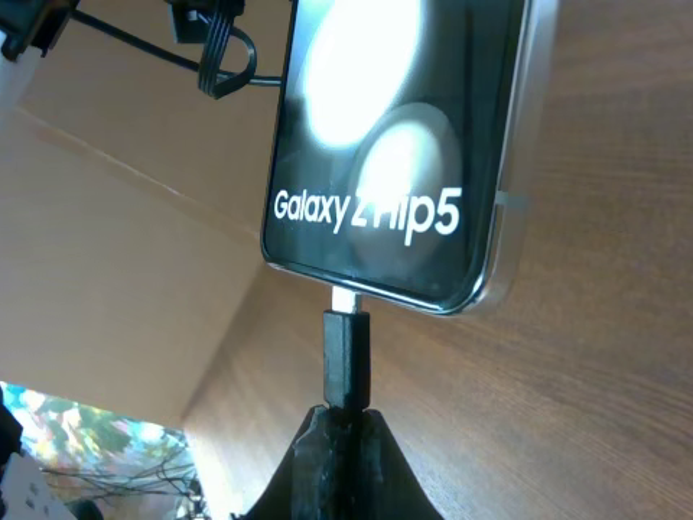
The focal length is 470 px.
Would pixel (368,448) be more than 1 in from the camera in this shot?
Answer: Yes.
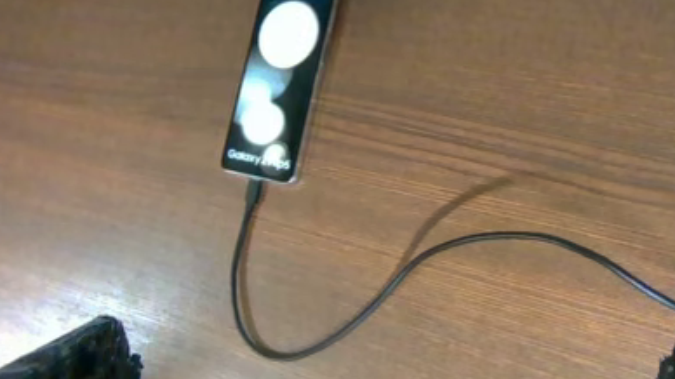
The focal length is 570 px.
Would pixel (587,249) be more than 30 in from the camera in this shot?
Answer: No.
